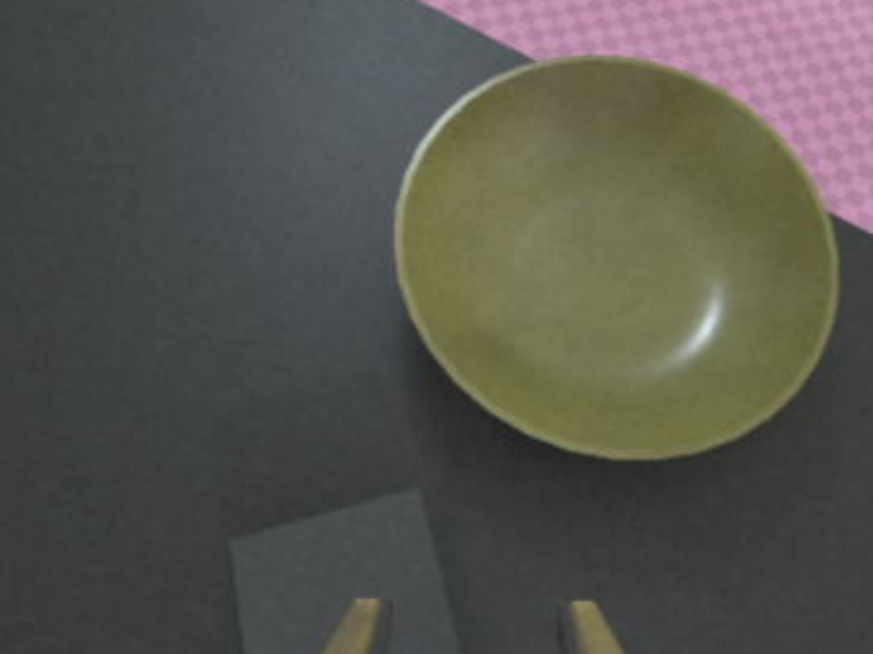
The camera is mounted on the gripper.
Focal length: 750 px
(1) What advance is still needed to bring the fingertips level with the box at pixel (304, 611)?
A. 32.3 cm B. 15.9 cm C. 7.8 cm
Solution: C
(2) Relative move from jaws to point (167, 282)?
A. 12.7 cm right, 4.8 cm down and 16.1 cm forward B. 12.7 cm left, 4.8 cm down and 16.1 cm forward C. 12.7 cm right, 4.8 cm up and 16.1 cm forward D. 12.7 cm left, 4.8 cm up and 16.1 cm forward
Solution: D
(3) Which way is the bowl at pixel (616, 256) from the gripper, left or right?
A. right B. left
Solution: A
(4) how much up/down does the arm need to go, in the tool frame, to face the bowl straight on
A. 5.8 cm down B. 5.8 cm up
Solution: B
